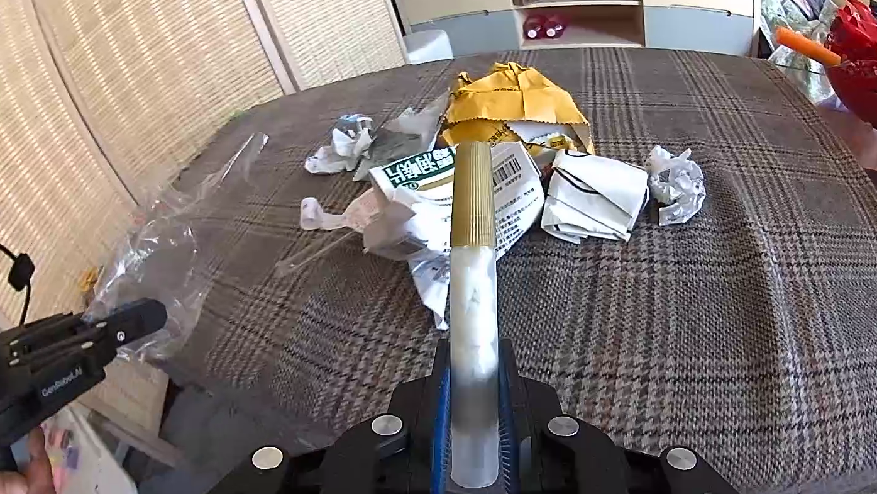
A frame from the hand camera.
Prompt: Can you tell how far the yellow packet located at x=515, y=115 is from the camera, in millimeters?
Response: 235 mm

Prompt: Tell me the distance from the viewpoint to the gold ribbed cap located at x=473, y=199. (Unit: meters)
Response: 0.12 m

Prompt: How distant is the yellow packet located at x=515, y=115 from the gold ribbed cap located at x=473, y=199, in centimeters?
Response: 14 cm

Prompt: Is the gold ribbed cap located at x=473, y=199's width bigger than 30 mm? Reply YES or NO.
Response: NO

